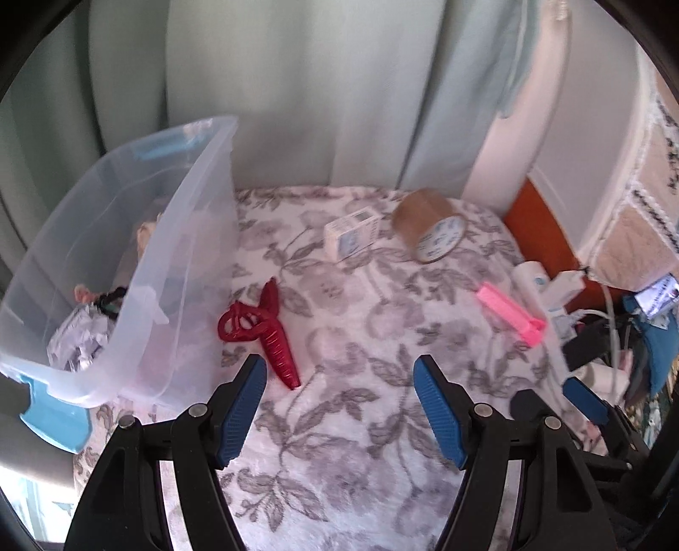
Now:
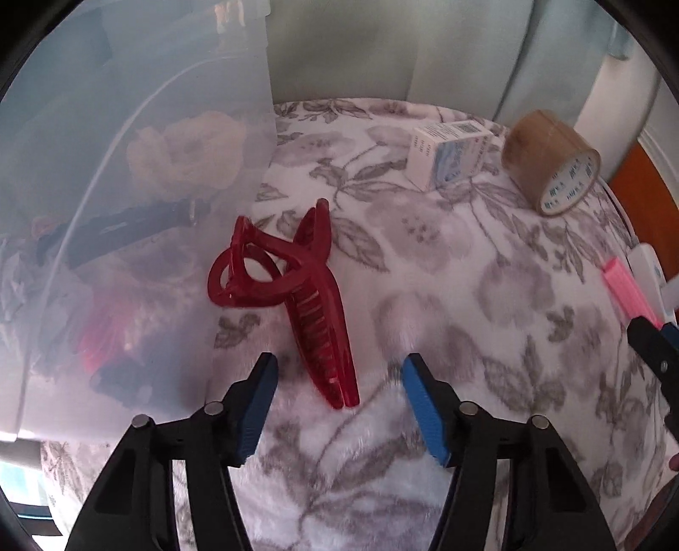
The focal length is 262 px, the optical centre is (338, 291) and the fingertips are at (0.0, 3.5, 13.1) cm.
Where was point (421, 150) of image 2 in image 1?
[329, 239]
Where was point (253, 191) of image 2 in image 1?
[229, 270]
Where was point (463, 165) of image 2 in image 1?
[361, 241]
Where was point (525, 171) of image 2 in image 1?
[405, 236]
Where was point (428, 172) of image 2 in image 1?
[335, 252]
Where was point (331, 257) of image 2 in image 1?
[280, 312]
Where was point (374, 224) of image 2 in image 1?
[304, 289]
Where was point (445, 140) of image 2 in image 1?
[343, 233]
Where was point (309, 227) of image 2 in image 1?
[266, 296]
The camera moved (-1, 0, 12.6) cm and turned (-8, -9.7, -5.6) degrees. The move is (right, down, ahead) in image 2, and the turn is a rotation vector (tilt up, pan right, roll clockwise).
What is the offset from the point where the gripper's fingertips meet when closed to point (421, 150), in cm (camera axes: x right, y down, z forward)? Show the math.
Same point in image 1: (329, 239)
Lens distortion: too large to triangulate
Depth: about 15.7 cm
Right of the camera: about 5.8 cm
Down from the camera: about -9.8 cm
From the fingertips = (right, down, depth) - fingertips = (5.8, -9.8, 15.7) - (0.0, 3.5, 13.1) = (5.8, -13.3, 2.6) cm
Between the fingers? no
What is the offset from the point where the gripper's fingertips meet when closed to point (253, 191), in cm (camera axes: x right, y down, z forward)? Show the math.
Same point in image 1: (229, 270)
Lens distortion: too large to triangulate
Depth: about 18.0 cm
Right of the camera: about -6.4 cm
Down from the camera: about -7.5 cm
From the fingertips = (right, down, depth) - fingertips = (-6.4, -7.5, 18.0) - (0.0, 3.5, 13.1) = (-6.4, -11.0, 4.9) cm
Between the fingers? no
